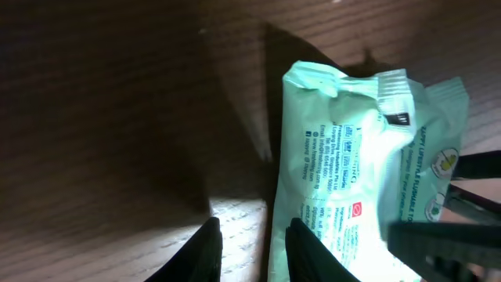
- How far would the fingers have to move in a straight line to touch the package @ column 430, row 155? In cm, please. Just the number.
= 7.4
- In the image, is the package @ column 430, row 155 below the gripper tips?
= no
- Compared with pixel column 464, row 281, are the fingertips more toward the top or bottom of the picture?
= top
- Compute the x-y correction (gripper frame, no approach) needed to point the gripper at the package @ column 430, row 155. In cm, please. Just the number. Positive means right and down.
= (6.9, -2.5)
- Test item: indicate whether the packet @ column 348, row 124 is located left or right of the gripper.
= right
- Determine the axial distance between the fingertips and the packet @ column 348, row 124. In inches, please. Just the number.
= 0.3
